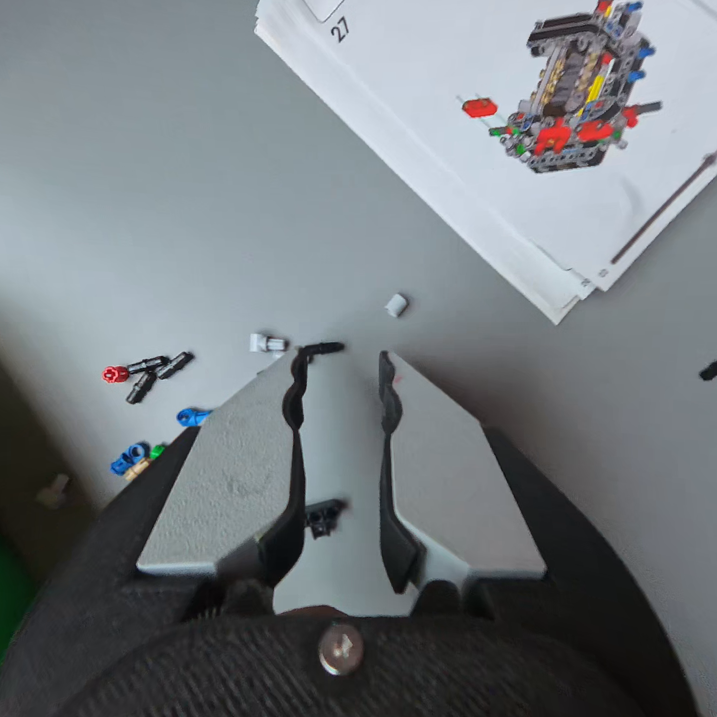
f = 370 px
Q: How far off is the surface at column 659, row 120 from whoever took this picture in mm?
A: About 180 millimeters
Q: does the camera sit more than 100 millimeters from the surface at column 203, row 581
(Y/N)
A: N
Q: Estimate the camera's range to the surface at column 571, row 296. I need it in mm.
A: About 179 millimeters
Q: Is the surface at column 229, row 185 at less than 250 millimeters from the camera? (Y/N)
A: Y
Q: What's the depth of the surface at column 123, row 19 in this frame in mm?
A: About 175 millimeters
Q: What's the distance to the surface at column 593, row 208 from the camera position in mm?
A: About 180 millimeters
